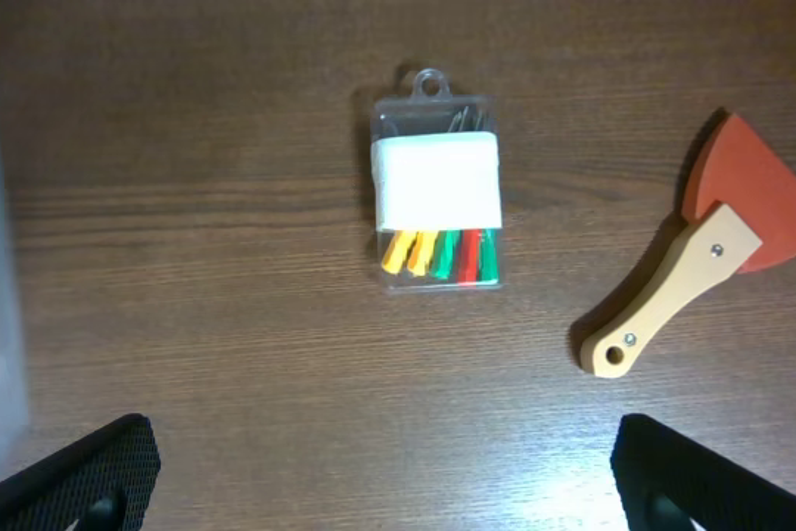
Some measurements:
[INFO] left or right from the gripper to the wooden handle located at (717, 242): Right
[INFO] approach-axis distance from the jaw tips to the wooden handle located at (717, 242): 0.19 m
[INFO] end effector approach offset of the orange blade: 0.22 m
[INFO] sideways alignment to the orange blade: Right by 0.22 m
